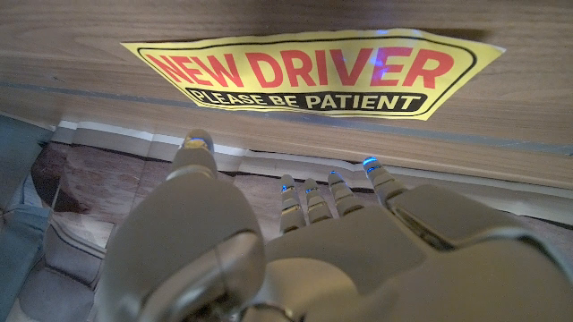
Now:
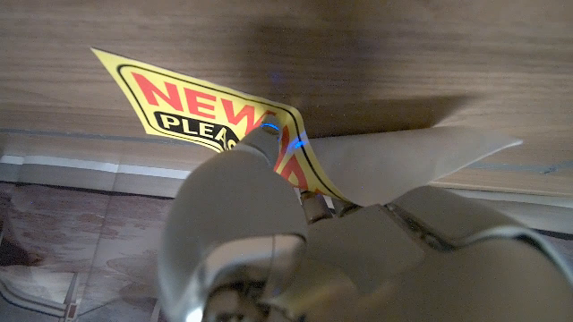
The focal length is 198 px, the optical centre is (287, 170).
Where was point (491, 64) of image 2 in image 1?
[492, 12]
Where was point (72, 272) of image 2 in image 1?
[113, 223]
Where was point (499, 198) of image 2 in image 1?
[523, 189]
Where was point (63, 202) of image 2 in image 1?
[107, 163]
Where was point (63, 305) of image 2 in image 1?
[104, 249]
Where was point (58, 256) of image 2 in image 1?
[102, 208]
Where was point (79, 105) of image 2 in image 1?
[132, 63]
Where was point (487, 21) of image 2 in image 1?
out of view
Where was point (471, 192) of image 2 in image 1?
[492, 181]
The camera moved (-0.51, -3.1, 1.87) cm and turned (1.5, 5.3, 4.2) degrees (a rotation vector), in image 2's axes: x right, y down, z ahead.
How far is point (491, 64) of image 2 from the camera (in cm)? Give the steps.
Match in image 1: (492, 12)
Lens distortion: small, but non-square pixels can throw off triangulation
Estimated depth ≈ 8.6 cm
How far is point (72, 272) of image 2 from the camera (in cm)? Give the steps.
Match in image 1: (113, 223)
Lens distortion: small, but non-square pixels can throw off triangulation
Estimated depth ≈ 37.5 cm
